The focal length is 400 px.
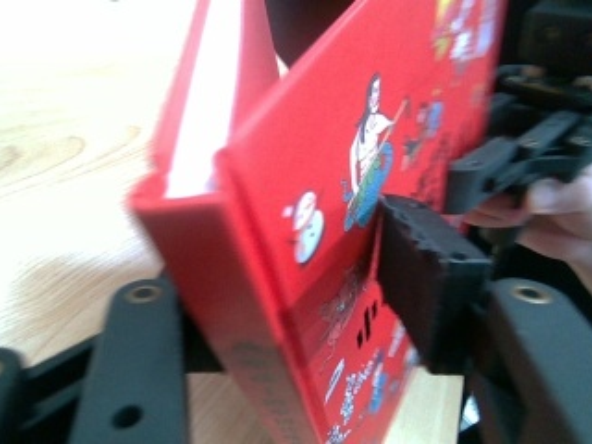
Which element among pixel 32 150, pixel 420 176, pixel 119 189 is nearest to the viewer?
pixel 420 176

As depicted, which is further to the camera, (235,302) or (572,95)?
(572,95)

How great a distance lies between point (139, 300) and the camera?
0.074 metres

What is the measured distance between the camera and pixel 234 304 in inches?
2.72

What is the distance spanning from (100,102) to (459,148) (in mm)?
234

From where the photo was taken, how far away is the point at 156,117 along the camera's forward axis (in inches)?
12.05

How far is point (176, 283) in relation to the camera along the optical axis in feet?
0.219

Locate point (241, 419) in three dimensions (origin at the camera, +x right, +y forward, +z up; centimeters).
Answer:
(-3.0, 21.5, -10.7)

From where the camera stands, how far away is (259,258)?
0.065 metres

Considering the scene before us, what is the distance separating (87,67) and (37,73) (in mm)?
42

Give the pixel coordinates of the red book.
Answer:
(394,148)

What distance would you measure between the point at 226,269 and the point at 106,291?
16.5 centimetres

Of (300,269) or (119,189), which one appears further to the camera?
(119,189)

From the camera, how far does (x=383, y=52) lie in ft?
0.295

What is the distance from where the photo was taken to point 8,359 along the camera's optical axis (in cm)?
6.0

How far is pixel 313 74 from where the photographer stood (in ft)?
0.224

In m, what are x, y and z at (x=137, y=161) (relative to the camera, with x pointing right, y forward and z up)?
(-0.108, 0.266, 0.041)

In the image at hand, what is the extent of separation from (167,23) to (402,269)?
15.91 inches
